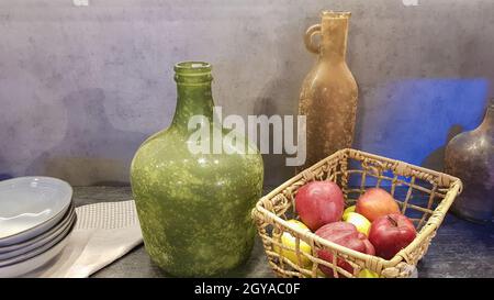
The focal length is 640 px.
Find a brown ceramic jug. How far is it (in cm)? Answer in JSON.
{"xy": [328, 90], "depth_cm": 98.5}
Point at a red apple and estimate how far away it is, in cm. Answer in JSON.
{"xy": [343, 240], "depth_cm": 81.4}
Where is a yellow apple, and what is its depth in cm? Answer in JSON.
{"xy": [292, 245], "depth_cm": 85.1}
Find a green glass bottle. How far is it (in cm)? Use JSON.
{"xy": [194, 189], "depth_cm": 82.6}
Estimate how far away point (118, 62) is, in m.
1.080
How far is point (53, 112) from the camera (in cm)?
112.2
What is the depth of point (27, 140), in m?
1.141
